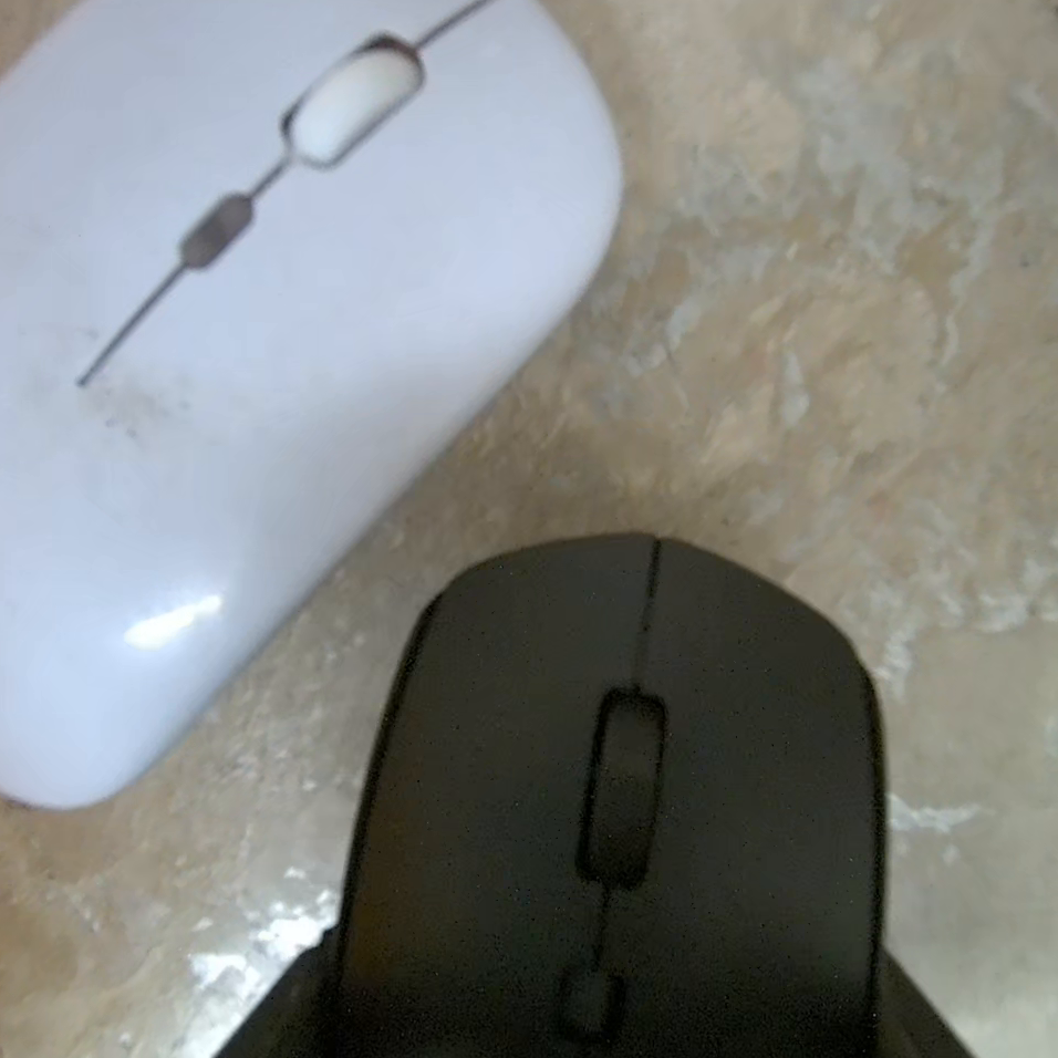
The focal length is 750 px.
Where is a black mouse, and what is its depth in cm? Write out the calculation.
Pixel: (616, 900)
Edges: (347, 873), (882, 897)
Size in the image = √((882 - 347)² + (897 - 873)²) = 536 px
Actual size ≈ 5.8 cm
Depth = focal length · actual size / size in the image = 750 · 5.8 / 536 = 8.1 cm
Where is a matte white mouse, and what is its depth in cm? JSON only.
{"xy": [255, 226], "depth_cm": 7.4}
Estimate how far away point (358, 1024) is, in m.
0.08
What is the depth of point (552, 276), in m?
0.08
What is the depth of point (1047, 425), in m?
0.10
